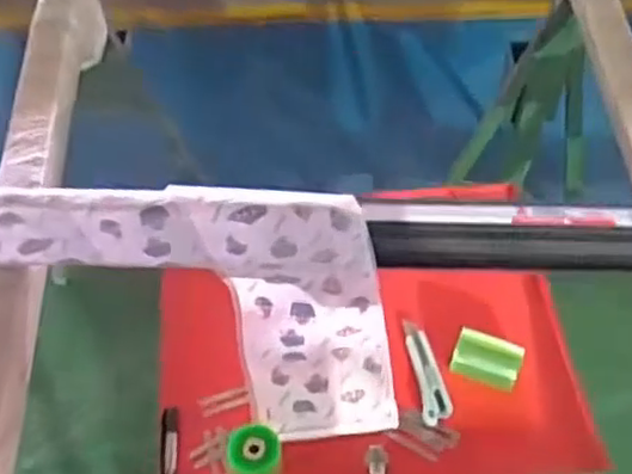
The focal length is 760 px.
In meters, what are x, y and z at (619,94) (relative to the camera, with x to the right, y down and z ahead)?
(0.416, -0.195, 1.053)

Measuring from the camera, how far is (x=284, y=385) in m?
0.942

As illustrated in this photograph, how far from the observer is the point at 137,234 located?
798 mm

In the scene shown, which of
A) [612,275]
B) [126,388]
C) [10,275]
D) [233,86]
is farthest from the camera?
[233,86]

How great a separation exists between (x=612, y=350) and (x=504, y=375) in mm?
701

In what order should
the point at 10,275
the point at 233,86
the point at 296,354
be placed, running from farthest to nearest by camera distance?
the point at 233,86 → the point at 296,354 → the point at 10,275

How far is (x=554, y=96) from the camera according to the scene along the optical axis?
5.241 feet

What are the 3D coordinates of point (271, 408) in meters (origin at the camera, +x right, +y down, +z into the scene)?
(-0.055, 0.215, 0.950)

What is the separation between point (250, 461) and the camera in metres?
0.885

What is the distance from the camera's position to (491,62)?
7.959ft

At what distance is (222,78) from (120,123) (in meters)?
1.205

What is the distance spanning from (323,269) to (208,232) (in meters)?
0.138

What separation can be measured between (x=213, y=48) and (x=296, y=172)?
115.9 centimetres

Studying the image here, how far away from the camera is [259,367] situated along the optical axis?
36.39 inches

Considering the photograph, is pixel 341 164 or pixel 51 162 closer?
pixel 51 162

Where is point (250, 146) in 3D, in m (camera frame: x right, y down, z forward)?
(-0.174, -0.241, 2.027)

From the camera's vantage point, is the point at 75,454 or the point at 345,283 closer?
the point at 345,283

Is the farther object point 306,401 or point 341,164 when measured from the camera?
point 341,164

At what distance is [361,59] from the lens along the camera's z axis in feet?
8.464

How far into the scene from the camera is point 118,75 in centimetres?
146.5

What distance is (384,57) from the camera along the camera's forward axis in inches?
101.07

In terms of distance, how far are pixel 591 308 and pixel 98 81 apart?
43.42 inches

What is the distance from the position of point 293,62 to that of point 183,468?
1881 millimetres
